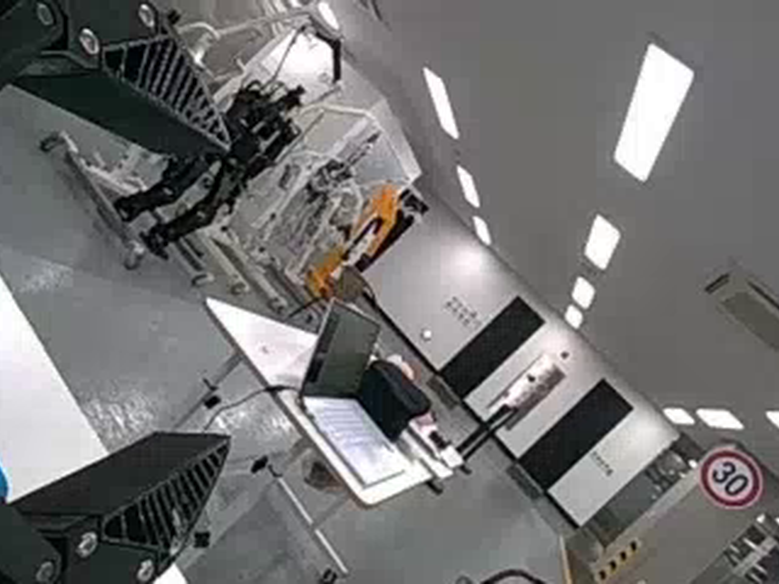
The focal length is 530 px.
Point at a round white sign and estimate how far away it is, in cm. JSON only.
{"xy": [731, 473], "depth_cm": 417.9}
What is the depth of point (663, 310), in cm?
540.9
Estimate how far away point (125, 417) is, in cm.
192.6
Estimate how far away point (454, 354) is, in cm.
893.3
